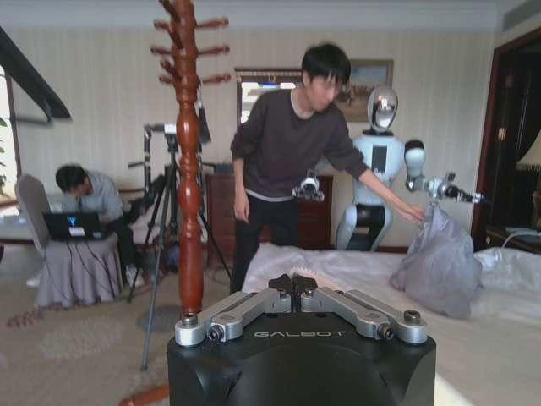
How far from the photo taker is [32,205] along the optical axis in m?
2.223

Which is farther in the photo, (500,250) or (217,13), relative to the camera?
(217,13)

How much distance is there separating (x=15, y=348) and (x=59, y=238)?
77.1 centimetres

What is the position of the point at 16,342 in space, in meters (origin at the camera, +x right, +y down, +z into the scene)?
(-1.454, 0.768, 1.881)

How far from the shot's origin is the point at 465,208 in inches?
138.19

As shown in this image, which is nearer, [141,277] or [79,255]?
[79,255]

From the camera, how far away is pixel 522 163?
222.4 cm

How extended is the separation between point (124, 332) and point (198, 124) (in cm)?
150.6

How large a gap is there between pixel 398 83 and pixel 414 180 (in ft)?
5.933

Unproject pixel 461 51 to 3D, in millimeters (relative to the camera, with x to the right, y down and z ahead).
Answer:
(1862, -1539, 3247)

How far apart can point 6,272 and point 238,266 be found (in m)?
2.346

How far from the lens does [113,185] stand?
9.006 ft

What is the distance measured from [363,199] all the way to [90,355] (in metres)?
1.715

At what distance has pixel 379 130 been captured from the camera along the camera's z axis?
1.735m

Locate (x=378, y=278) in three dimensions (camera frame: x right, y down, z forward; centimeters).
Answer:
(42.3, 28.3, 132.9)

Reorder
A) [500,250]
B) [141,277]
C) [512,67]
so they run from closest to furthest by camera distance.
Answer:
[500,250]
[141,277]
[512,67]

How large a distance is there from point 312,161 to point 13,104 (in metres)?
3.532

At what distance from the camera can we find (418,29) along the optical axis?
322.6cm

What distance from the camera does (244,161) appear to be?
1749mm

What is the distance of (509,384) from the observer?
725mm

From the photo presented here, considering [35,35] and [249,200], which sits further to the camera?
[35,35]

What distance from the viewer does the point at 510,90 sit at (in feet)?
10.345

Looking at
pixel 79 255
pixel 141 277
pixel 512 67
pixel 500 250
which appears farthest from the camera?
pixel 512 67
